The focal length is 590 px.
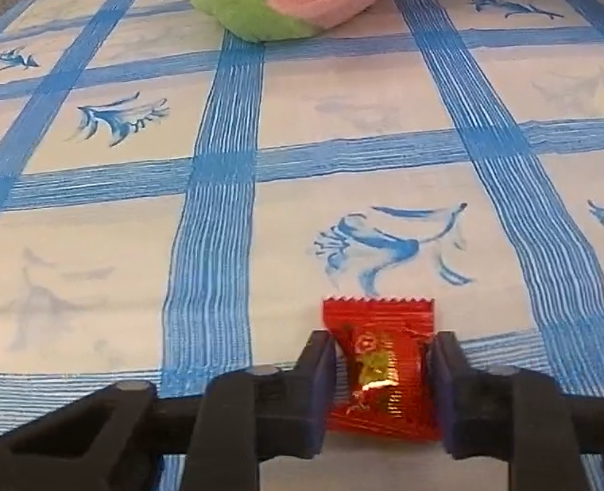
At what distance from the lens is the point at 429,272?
19.2 cm

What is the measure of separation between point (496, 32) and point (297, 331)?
0.784 feet

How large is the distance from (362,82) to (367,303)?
0.165m

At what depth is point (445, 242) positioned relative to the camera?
20.1 centimetres

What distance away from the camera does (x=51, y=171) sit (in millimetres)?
262

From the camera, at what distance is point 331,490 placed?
143mm

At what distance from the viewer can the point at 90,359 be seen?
0.182m

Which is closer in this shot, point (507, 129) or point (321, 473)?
point (321, 473)

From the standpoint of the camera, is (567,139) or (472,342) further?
(567,139)

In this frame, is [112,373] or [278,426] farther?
[112,373]

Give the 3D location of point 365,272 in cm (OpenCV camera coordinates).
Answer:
(2.1, 0.9, 19.5)

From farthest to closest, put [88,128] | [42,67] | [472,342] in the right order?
[42,67] → [88,128] → [472,342]

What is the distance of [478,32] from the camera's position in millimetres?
327

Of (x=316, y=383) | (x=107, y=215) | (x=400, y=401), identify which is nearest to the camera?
(x=316, y=383)

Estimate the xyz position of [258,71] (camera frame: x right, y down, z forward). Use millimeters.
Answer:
(-25, -92, 309)

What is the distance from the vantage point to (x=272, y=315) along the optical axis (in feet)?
0.614

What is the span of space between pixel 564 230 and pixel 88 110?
0.796ft

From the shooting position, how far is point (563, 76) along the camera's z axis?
279 millimetres

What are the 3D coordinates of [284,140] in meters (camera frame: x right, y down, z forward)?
(-0.008, -0.046, 0.258)

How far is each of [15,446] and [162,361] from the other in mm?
101

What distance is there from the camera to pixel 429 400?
13.9cm

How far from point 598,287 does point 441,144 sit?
95 millimetres

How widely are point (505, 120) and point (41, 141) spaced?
0.748ft
